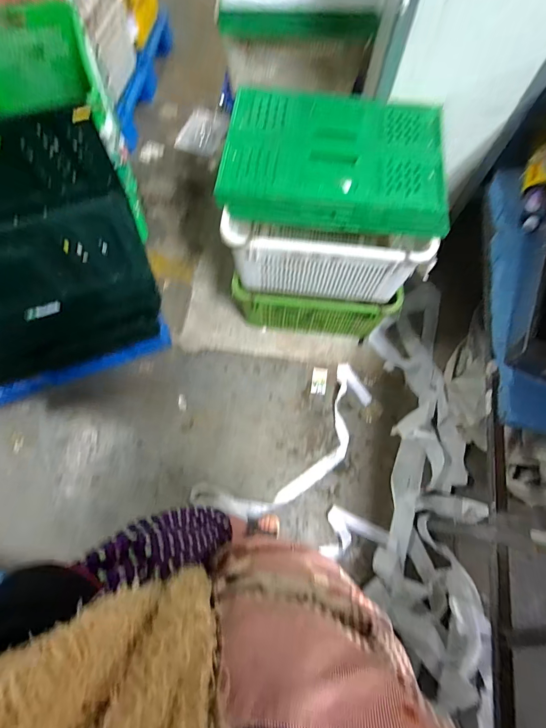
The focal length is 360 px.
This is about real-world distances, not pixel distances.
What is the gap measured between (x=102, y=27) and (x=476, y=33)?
148.7cm

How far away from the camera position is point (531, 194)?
3.426 ft

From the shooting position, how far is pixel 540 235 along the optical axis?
1.037 metres

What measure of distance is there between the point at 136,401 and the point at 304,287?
750mm

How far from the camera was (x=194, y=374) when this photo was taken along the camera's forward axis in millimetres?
1371

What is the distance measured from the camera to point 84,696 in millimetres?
153

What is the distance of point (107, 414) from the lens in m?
1.317

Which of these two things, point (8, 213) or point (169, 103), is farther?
point (169, 103)

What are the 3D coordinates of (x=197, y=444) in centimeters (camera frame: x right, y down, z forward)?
(-27.4, 29.3, 128.7)

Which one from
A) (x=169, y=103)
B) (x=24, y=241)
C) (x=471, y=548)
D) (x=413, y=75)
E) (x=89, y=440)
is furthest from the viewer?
(x=169, y=103)

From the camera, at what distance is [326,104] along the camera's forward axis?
100.9 cm

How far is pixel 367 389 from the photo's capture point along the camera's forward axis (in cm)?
135.9

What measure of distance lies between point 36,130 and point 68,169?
0.109 metres

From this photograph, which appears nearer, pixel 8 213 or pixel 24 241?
pixel 24 241

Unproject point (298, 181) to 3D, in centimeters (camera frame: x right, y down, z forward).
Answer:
(6.5, -47.2, 91.9)

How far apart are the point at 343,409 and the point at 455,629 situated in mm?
747

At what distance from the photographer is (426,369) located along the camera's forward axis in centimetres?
135.2

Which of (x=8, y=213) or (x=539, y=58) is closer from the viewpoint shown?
(x=539, y=58)

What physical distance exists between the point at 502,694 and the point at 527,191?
4.138 ft

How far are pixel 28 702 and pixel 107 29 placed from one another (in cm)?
216.9

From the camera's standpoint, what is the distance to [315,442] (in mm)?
1297

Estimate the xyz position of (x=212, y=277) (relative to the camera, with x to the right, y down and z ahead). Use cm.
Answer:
(-26.5, -38.0, 155.4)

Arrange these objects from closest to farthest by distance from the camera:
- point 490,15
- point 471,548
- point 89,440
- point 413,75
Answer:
point 490,15, point 413,75, point 471,548, point 89,440
